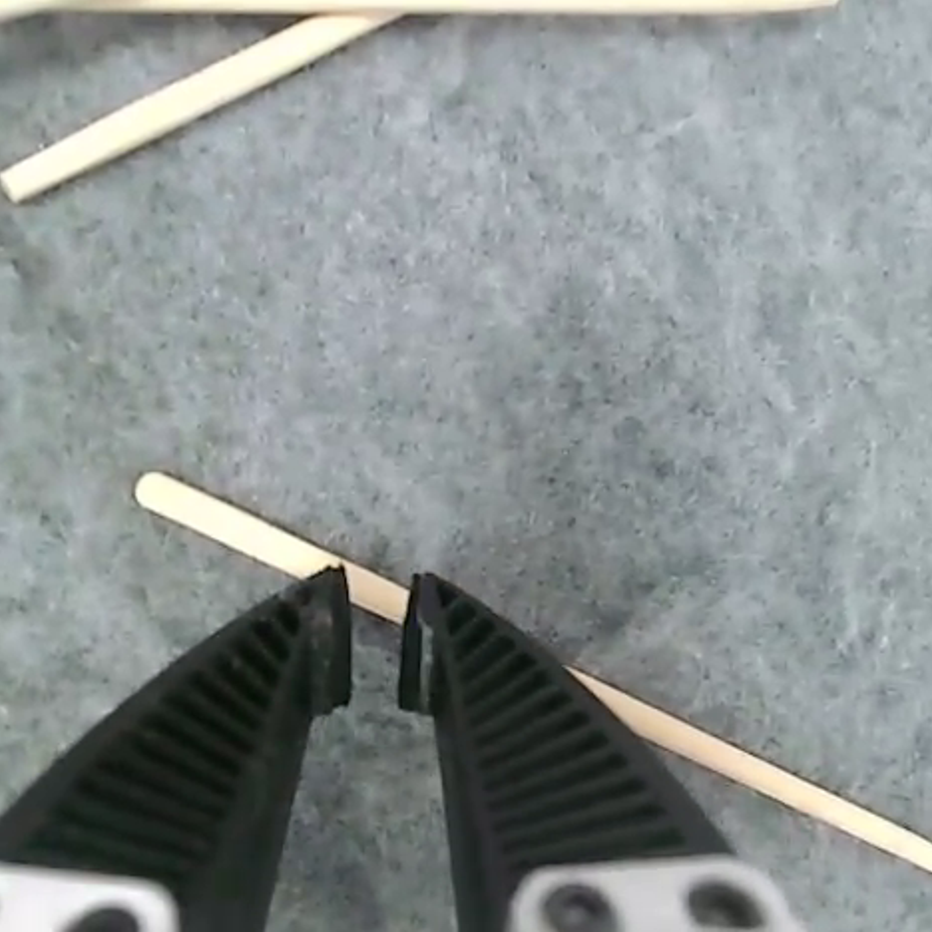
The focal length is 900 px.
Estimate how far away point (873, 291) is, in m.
0.194
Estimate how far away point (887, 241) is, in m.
0.197
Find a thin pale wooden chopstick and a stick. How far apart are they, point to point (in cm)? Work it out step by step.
Thin pale wooden chopstick: at (170, 498), depth ≈ 13.6 cm
Stick: at (275, 56), depth ≈ 14.7 cm
Difference in the image plane ≈ 7.3 cm
Depth difference = 14.7 − 13.6 = 1.1 cm
Total distance = √(difference in the image plane² + depth difference²) = √(7.3² + 1.1²) = 7.4 cm
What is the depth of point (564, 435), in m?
0.164
